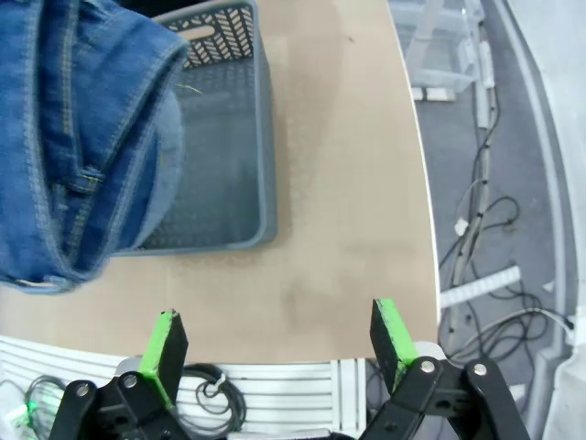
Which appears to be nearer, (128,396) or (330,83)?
(128,396)

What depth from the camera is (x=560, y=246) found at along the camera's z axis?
1.165m

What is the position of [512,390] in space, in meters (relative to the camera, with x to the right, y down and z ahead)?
(0.996, 0.733, 1.143)

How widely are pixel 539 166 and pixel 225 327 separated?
1.527m

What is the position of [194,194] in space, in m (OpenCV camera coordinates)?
(-0.136, -0.046, 0.449)

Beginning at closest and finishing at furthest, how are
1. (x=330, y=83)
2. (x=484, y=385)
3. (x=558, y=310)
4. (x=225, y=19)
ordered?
(x=484, y=385), (x=225, y=19), (x=330, y=83), (x=558, y=310)

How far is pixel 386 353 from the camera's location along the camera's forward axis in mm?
109

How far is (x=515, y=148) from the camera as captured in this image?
1.248 metres

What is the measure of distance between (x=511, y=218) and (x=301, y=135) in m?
1.223

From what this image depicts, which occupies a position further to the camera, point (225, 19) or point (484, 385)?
point (225, 19)

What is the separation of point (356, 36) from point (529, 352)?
57.91 inches

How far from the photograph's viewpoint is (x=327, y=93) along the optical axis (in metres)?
0.443

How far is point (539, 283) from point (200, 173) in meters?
1.464

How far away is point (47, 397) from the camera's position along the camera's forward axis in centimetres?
60.4

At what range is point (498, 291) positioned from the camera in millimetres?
1203

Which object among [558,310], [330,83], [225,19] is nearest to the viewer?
[225,19]

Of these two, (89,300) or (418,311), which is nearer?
(418,311)

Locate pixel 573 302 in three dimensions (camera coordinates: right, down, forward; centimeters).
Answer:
(127.5, 33.6, 109.0)

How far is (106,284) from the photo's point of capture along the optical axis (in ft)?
1.509

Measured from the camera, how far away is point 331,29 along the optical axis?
453 millimetres

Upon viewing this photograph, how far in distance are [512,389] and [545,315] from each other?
14.31 inches

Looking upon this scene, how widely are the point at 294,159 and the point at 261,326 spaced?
0.226 metres

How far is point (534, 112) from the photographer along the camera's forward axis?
4.083 ft
